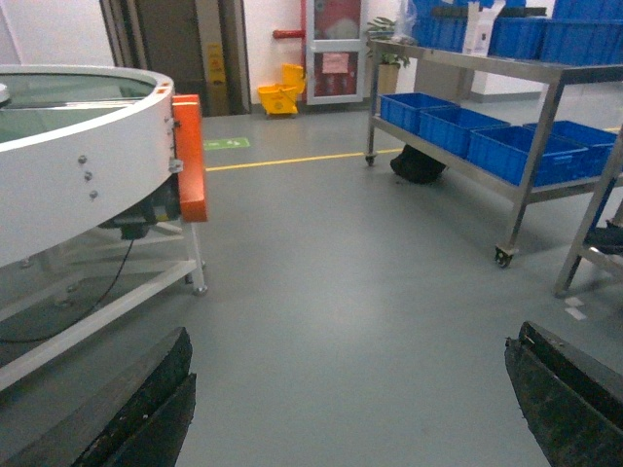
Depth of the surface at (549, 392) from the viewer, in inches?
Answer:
around 3.4 in
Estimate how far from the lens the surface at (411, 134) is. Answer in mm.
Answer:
around 2460 mm
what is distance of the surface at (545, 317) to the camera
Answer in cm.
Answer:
around 160.5 cm
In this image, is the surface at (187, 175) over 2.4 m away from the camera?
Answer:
no
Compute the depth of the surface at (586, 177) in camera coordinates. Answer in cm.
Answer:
around 187.7 cm
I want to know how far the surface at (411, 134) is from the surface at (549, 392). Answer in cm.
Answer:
around 253.2 cm
